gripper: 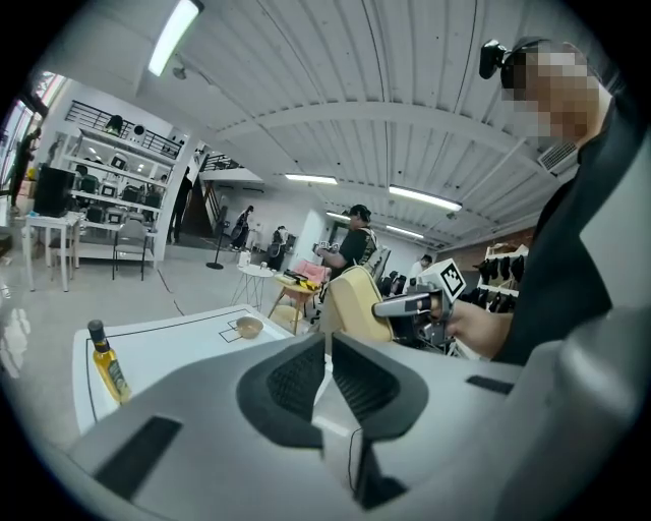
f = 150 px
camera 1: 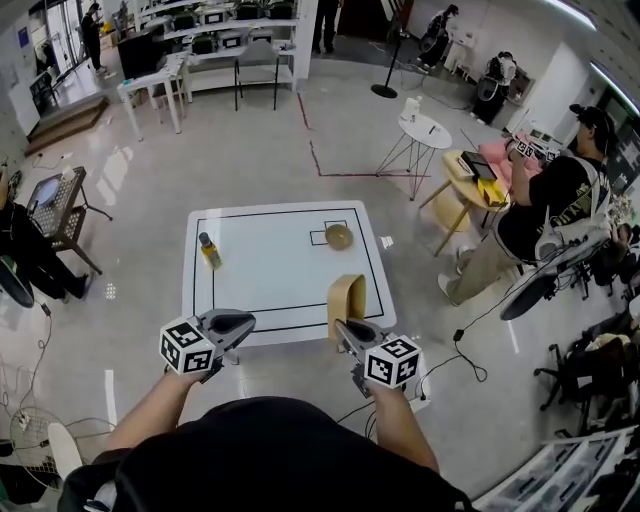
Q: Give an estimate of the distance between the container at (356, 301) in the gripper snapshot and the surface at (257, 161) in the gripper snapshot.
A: About 4.59 m.
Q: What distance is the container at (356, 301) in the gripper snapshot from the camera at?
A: 0.27 m from the camera.
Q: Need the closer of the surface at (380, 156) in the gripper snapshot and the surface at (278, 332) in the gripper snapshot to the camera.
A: Should be the surface at (278, 332) in the gripper snapshot.
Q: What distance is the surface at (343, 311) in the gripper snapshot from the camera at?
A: 0.29 m.
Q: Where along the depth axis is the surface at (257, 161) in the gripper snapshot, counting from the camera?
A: 3.51 m or so.
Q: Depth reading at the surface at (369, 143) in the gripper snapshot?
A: Depth: 1.95 m.
